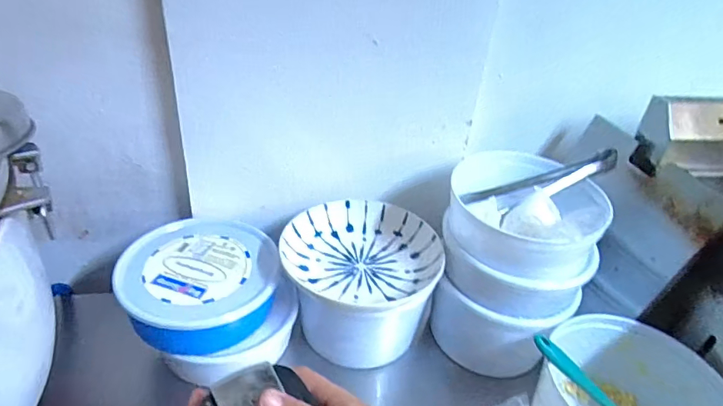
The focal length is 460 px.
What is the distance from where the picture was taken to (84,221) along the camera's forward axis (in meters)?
0.737

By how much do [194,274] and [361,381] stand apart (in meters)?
0.326

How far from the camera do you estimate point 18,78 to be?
1.997 ft

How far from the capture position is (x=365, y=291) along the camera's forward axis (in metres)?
0.614

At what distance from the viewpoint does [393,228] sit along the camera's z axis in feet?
2.329

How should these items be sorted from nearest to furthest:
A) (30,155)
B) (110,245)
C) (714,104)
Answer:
(30,155) < (714,104) < (110,245)

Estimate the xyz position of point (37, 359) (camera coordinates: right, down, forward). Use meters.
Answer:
(-0.313, 0.151, 0.443)

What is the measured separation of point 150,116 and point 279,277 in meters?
0.300

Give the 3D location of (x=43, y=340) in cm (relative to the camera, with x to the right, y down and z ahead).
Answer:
(-31.8, 13.7, 45.8)

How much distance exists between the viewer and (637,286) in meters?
0.643

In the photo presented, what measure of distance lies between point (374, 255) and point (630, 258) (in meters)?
0.365

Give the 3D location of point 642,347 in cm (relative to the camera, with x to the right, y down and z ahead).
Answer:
(37.5, 19.2, 61.2)

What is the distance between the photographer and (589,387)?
0.546m

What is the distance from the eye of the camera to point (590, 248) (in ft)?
1.925

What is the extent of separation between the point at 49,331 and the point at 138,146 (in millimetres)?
302

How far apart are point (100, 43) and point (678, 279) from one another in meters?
0.823

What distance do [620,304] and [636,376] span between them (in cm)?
9.7

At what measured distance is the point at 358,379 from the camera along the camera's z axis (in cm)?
75.1

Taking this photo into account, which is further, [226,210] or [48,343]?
[226,210]

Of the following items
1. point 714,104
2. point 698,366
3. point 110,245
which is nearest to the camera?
point 698,366

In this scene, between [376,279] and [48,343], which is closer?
[48,343]

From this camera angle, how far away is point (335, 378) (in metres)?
0.746

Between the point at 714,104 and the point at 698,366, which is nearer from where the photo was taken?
the point at 698,366
